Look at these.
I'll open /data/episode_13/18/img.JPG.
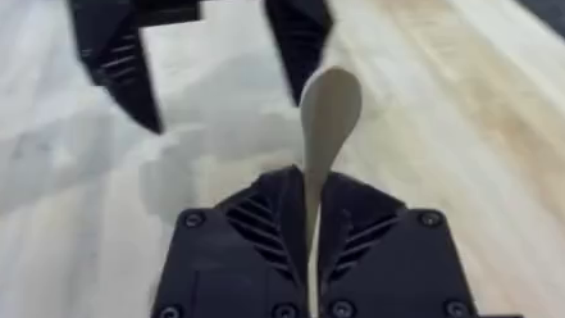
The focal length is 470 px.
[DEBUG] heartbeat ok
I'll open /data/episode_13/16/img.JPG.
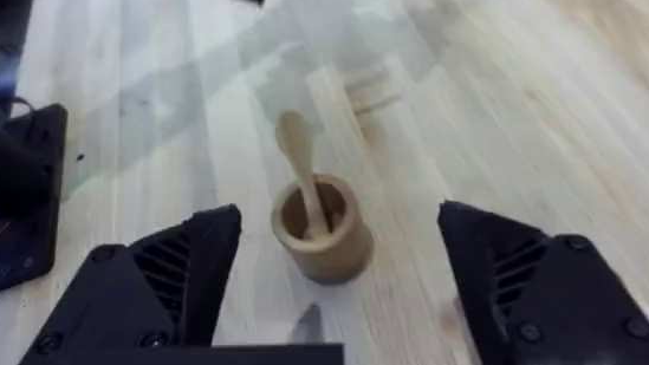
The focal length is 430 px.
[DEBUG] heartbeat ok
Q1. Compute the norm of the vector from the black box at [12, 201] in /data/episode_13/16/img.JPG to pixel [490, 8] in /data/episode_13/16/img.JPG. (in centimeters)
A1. They're about 48.5 cm apart.

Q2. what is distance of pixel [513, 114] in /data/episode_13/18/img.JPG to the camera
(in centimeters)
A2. 46.9 cm, roughly.

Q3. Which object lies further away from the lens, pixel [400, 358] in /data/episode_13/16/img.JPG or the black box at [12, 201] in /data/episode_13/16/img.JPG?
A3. That would be the black box at [12, 201] in /data/episode_13/16/img.JPG.

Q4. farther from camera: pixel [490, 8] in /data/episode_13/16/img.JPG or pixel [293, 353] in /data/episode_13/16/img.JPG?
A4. Pixel [490, 8] in /data/episode_13/16/img.JPG is deeper.

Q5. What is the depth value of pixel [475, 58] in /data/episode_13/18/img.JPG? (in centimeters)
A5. Estimated at 54.9 cm.

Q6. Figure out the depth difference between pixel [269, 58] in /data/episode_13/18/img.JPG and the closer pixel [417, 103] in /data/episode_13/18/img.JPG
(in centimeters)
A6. Approximately 7.5 cm.

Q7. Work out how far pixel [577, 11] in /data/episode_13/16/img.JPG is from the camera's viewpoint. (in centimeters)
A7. It's roughly 40.1 cm from the lens.

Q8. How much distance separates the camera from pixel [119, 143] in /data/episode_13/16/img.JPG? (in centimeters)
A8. I'd say 43.8 cm.

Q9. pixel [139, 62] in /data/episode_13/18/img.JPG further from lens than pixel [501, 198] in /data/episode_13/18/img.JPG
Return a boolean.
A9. false

